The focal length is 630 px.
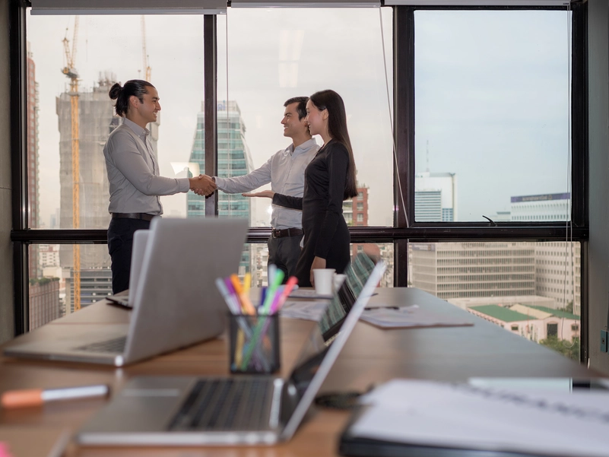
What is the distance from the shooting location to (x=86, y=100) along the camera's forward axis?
3.75m

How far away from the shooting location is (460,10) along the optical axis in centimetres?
387

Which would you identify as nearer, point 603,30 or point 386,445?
point 386,445

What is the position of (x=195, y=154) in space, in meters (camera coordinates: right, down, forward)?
(-0.66, -0.45, 3.80)

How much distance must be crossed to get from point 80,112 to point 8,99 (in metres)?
0.43

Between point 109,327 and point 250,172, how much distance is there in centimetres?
250

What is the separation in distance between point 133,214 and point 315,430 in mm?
2814

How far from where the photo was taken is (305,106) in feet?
11.8

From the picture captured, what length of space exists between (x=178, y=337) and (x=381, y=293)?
1.05 m

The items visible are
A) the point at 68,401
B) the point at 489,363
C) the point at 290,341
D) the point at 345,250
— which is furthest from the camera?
the point at 345,250

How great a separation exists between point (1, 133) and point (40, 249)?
716 millimetres

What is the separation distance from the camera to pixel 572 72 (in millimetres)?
3879

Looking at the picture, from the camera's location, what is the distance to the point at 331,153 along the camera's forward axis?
9.58 ft

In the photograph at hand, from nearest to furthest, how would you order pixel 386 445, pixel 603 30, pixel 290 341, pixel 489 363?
pixel 386 445 → pixel 489 363 → pixel 290 341 → pixel 603 30

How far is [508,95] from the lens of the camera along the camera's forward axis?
3.88 m

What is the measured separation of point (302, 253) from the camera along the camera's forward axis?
9.70 ft

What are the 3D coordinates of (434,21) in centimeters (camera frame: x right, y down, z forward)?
(78, -125, 386)

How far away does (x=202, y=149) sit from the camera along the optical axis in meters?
3.80

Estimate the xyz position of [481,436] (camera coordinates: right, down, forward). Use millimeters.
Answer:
(166, 195, 596)

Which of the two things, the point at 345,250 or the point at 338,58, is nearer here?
the point at 345,250

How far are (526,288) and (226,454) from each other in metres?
3.57

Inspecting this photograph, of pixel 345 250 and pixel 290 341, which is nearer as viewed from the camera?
pixel 290 341

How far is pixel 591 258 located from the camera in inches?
147
